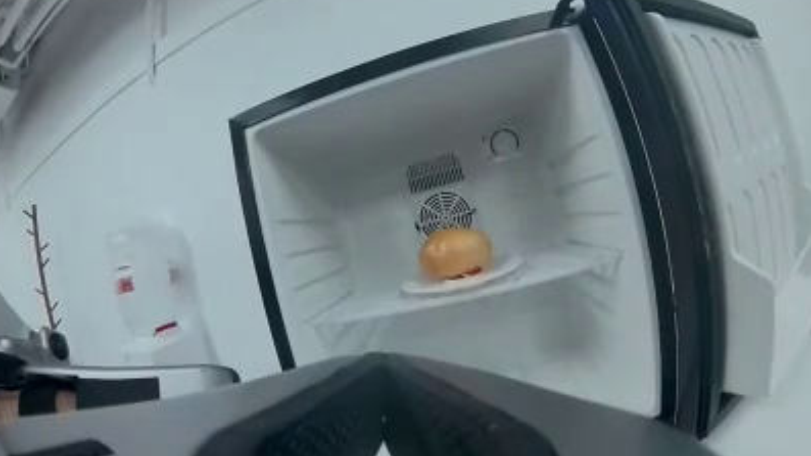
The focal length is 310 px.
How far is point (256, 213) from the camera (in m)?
0.33
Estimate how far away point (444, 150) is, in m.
0.49
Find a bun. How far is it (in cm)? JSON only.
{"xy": [456, 252], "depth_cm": 36.2}
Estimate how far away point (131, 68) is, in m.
1.33
